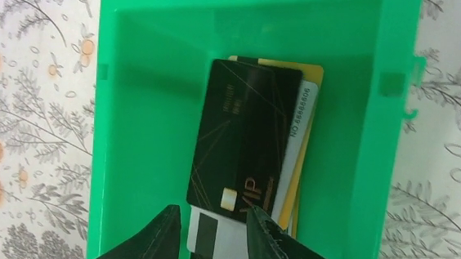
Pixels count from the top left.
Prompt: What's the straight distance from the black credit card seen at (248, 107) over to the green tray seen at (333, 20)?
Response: Approximately 7 cm.

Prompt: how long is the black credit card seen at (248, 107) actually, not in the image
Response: 8 cm.

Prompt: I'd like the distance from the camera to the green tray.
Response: I'd say 12 cm.

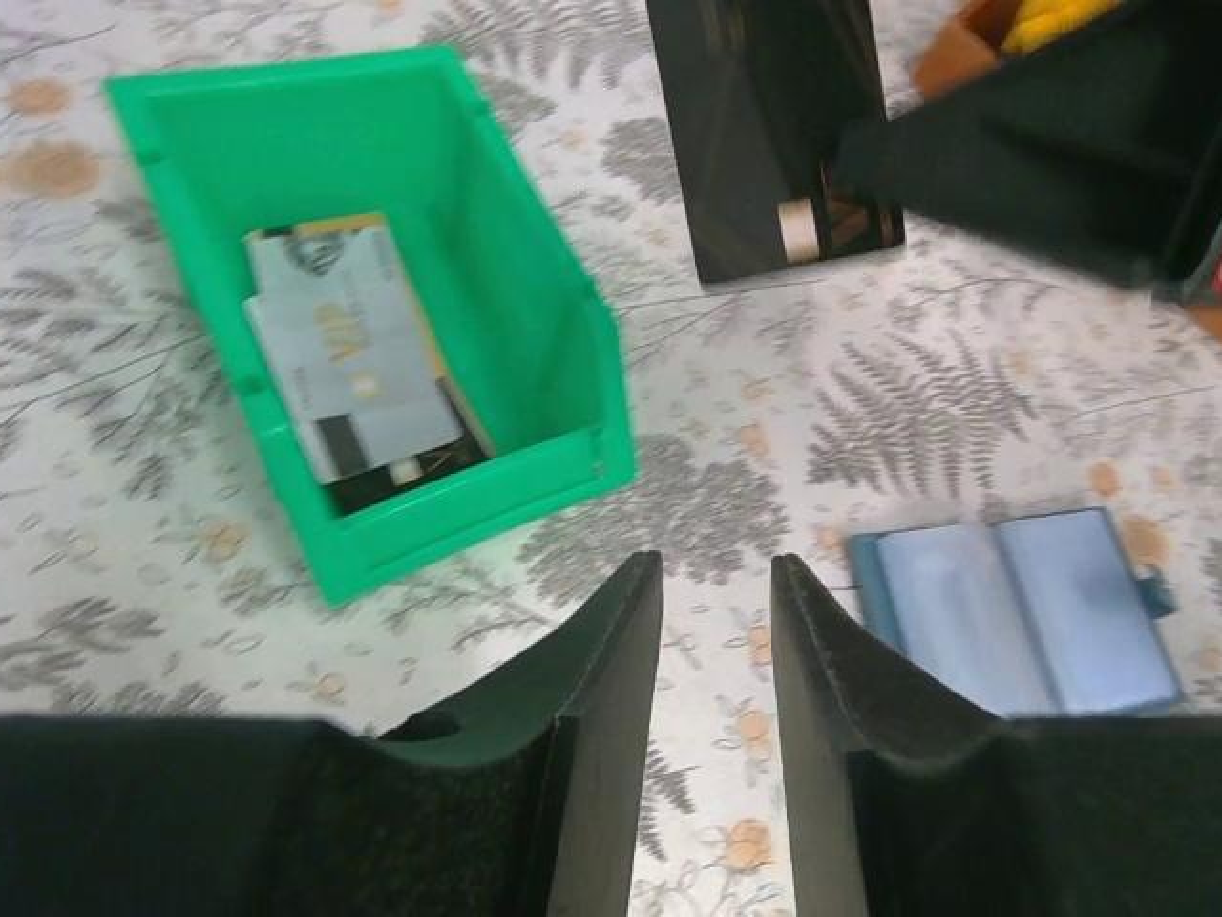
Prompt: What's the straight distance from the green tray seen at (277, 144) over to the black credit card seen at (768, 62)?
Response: Approximately 21 cm.

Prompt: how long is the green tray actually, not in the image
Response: 18 cm.

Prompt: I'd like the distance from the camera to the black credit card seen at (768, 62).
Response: I'd say 20 cm.

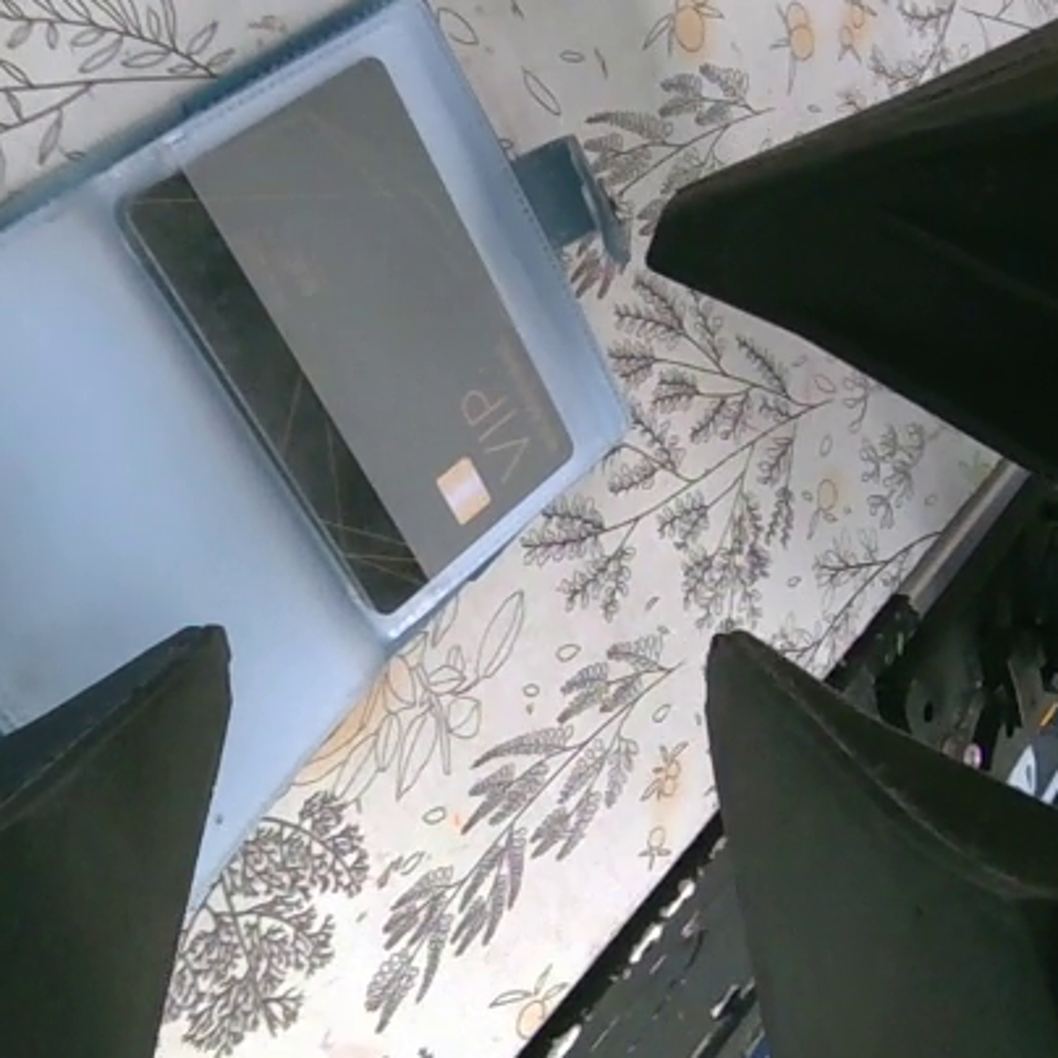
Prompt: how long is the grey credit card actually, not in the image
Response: 8 cm.

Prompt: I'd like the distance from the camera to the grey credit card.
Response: I'd say 19 cm.

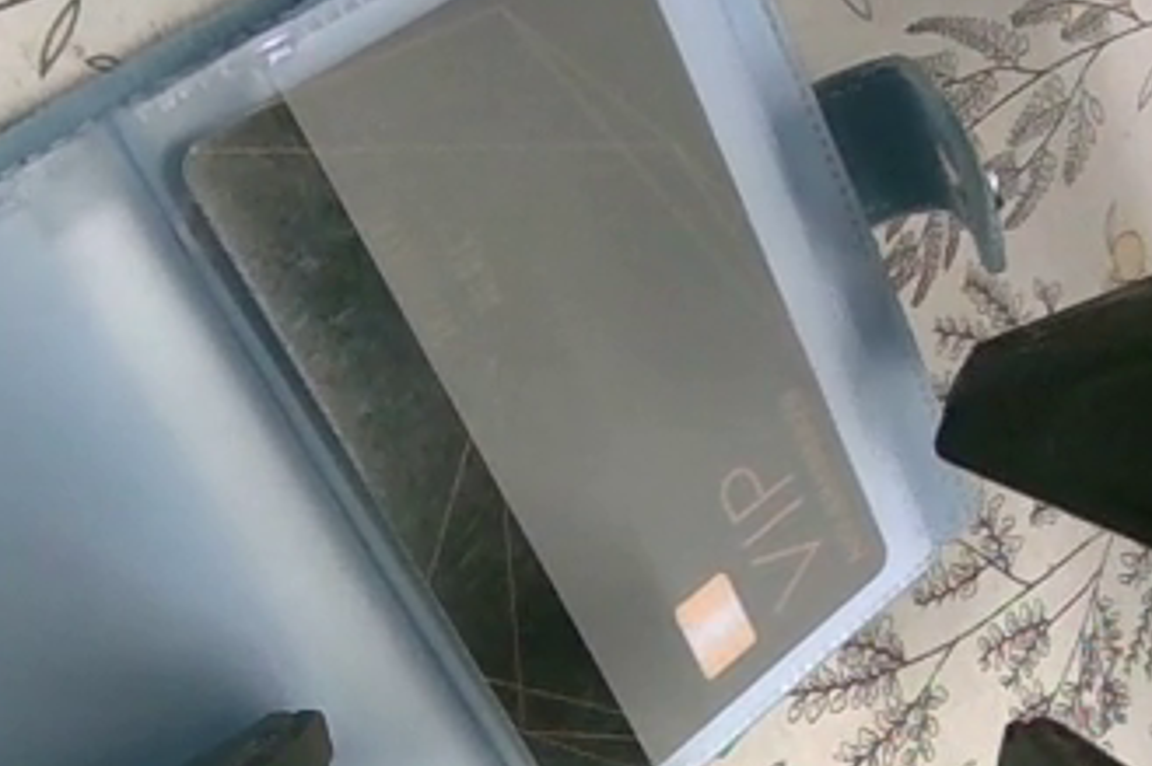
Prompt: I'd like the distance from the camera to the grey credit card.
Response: I'd say 15 cm.

